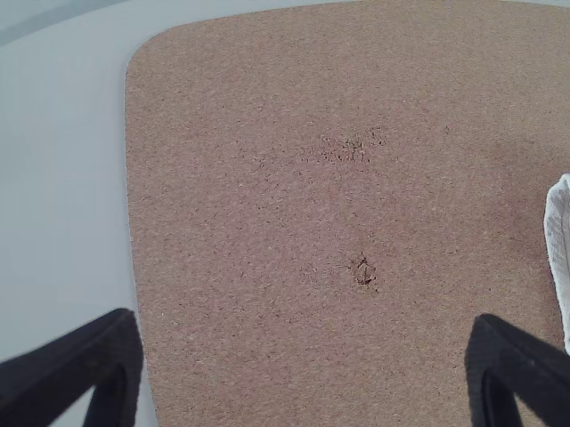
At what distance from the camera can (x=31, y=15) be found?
1.047 ft

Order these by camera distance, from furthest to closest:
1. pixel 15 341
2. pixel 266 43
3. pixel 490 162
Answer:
pixel 266 43
pixel 490 162
pixel 15 341

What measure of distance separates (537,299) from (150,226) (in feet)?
0.735

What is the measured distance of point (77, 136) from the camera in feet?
0.911

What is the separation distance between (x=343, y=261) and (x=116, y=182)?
5.44 inches

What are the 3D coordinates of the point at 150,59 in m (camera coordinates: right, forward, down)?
(-0.104, 0.295, -0.108)

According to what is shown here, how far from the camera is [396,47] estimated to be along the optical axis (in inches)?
11.99

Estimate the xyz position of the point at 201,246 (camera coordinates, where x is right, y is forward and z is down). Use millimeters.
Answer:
(-56, 256, 13)

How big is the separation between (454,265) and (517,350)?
0.623 ft

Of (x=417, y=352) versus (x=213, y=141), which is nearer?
(x=417, y=352)

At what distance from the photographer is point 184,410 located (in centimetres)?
22.7

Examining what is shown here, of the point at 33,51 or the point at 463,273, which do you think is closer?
the point at 463,273

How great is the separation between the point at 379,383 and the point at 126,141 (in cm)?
20.0

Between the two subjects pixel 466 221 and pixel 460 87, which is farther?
pixel 460 87

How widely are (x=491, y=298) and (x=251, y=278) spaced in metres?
0.131

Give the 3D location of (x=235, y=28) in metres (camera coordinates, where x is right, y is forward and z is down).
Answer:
(-0.048, 0.305, -0.131)

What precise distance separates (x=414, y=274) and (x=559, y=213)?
0.333 feet

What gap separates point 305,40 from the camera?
0.303 metres

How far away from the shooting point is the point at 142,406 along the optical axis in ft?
0.747

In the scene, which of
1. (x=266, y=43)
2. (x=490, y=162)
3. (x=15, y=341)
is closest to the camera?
(x=15, y=341)

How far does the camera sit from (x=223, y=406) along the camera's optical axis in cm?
22.9

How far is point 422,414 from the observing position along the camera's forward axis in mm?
232

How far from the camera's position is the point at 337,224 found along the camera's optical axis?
26.3 cm
